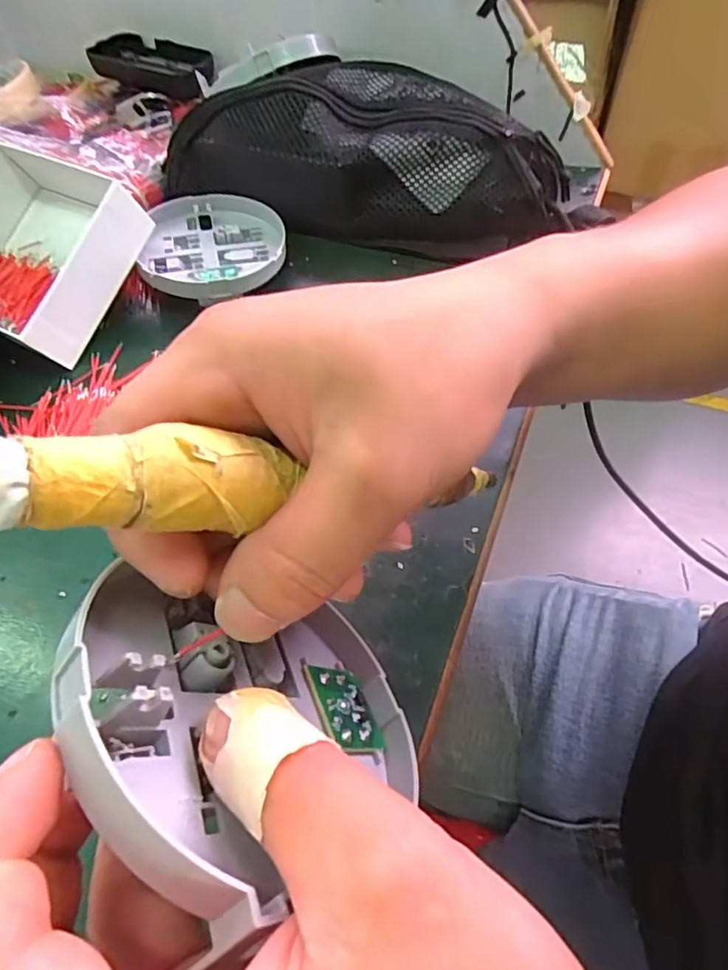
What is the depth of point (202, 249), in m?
0.391
